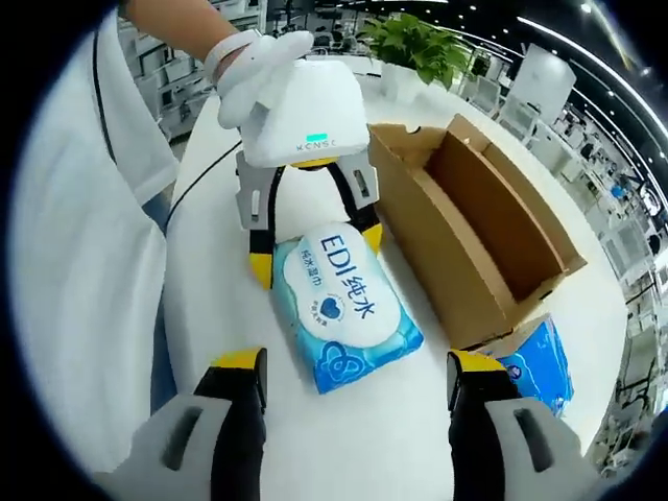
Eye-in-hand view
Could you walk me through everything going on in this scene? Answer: A gloved hand holds a white gripper with black and yellow fingers around a blue and white pack marked EDI on a white table. An open brown cardboard box stands beside it, with another blue pack near its end and a leafy green plant behind. Beyond the table is a bright office with desks, chairs and ceiling lights, and another pair of gripper fingers shows at the bottom of the view.
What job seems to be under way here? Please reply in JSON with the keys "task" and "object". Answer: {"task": "gripping or handling a pack on a table, possibly to move it to or from the open box", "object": "blue and white pack marked EDI"}
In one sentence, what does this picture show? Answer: A person's gloved hand uses a white handheld gripper on a blue and white pack next to an open cardboard box on a white table in an office.
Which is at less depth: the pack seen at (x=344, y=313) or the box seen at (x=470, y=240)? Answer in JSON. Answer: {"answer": "pack"}
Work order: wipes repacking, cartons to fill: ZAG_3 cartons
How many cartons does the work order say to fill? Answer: ZAG_3 cartons
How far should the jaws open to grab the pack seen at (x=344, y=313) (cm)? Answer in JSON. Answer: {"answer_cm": 8.2}
